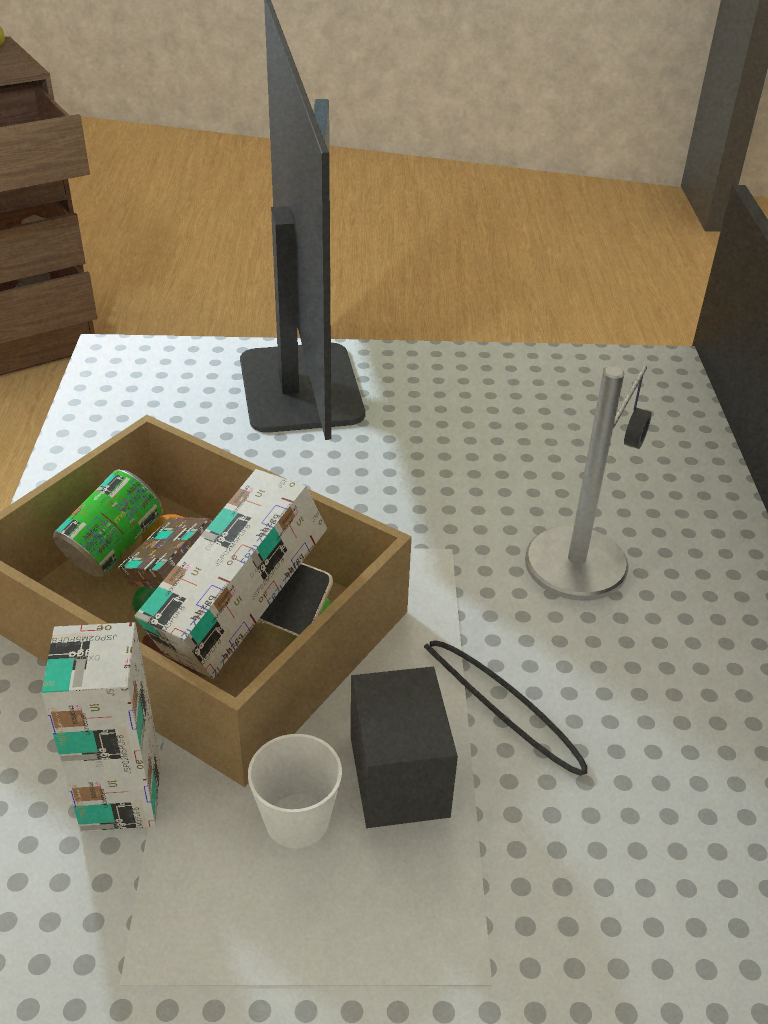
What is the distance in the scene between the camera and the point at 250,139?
4152 mm

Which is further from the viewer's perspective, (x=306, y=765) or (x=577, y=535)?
(x=577, y=535)

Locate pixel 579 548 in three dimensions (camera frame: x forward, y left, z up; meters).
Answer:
(1.287, -0.238, -0.045)

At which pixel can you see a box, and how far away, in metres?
[232,572], 1.054 metres

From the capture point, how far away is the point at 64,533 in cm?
118.1

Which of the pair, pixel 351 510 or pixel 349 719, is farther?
pixel 351 510

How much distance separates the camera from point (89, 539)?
1179 mm

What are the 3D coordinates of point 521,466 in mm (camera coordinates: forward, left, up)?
(1474, -192, 64)

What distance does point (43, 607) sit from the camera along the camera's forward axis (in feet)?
3.611

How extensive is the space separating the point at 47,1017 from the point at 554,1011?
42.6cm

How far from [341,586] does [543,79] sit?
306.0 centimetres

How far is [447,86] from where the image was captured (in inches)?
152.65

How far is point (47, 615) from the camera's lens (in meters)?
1.106

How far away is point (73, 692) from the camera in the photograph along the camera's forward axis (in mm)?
884

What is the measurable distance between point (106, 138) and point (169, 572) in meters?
3.478

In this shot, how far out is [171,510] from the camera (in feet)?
4.514

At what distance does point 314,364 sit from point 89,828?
62.7 centimetres
